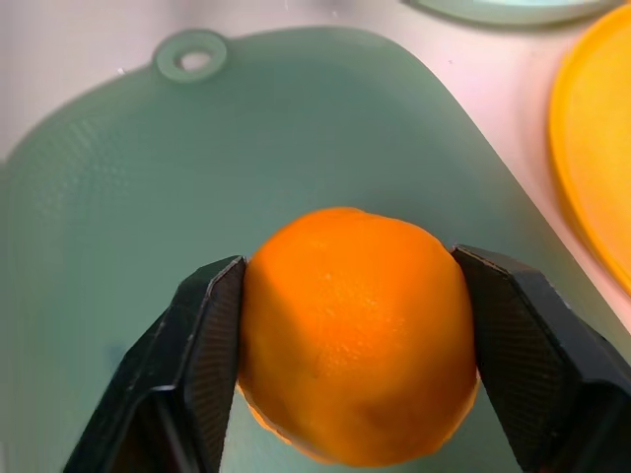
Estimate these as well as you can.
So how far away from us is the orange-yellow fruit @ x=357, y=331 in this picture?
7 cm.
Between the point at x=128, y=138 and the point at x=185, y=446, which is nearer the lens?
The point at x=185, y=446.
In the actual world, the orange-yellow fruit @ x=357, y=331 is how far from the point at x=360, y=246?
2 cm.
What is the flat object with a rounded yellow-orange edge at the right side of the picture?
A yellow-orange plate or similar disc
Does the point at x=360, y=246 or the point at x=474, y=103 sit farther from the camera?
The point at x=474, y=103.
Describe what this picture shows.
A dark two-fingered gripper holds a round orange fruit over a green mat with a ring-shaped tab, with part of a yellow-orange disc and a pale green object at the edges of a light surface.
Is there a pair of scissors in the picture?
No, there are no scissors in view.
